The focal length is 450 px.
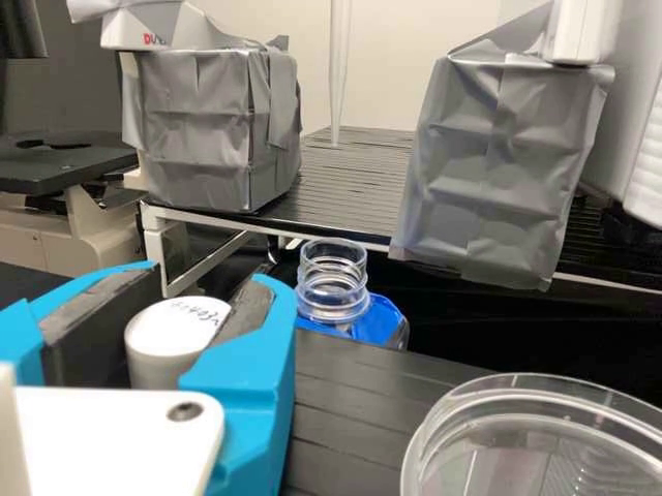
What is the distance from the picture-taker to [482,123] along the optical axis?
237mm

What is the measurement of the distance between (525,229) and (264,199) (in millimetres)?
188

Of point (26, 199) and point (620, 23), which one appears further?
point (26, 199)

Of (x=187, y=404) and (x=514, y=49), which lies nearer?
(x=187, y=404)

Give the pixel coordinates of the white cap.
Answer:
(171,335)

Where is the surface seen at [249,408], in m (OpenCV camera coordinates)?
(-0.013, 0.025, 0.072)

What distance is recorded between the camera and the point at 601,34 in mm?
206

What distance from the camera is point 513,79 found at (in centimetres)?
22.5

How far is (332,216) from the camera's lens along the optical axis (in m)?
0.345

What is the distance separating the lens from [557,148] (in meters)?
0.231

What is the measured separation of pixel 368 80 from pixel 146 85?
0.658 meters

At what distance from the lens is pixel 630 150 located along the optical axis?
0.791 feet

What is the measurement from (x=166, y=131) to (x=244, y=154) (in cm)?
6.3

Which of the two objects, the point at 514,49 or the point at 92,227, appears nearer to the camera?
the point at 514,49

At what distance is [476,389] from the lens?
0.497 ft

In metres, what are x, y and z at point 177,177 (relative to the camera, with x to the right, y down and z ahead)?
(-0.113, -0.053, 0.335)

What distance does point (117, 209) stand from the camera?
0.408 meters
